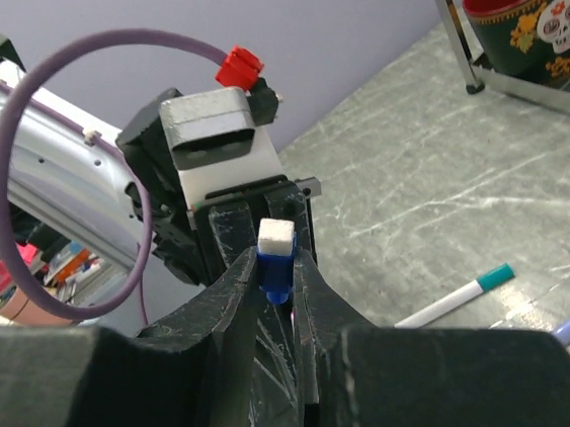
| pixel [443, 319] distance from viewpoint | 36.4 centimeters |
| pixel [113, 208] observed depth | 44.0 centimeters |
| camera range to pixel [17, 14] | 58.4 centimeters |
| pixel [170, 57] observed depth | 66.1 centimeters |
